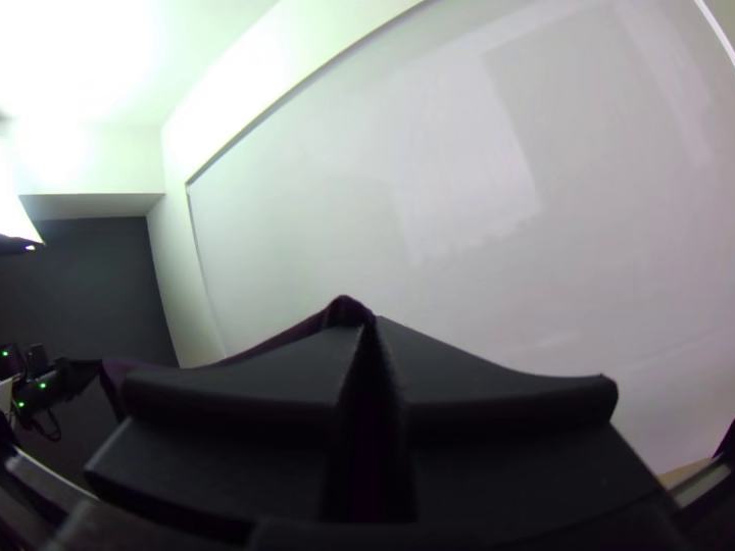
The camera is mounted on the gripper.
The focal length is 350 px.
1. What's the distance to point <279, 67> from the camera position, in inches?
37.2
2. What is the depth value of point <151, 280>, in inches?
65.6
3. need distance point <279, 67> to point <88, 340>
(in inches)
61.4
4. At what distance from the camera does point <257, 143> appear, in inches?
41.8
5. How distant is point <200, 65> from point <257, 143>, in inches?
19.8
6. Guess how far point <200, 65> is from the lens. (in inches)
43.6
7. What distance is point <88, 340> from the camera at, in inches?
52.4
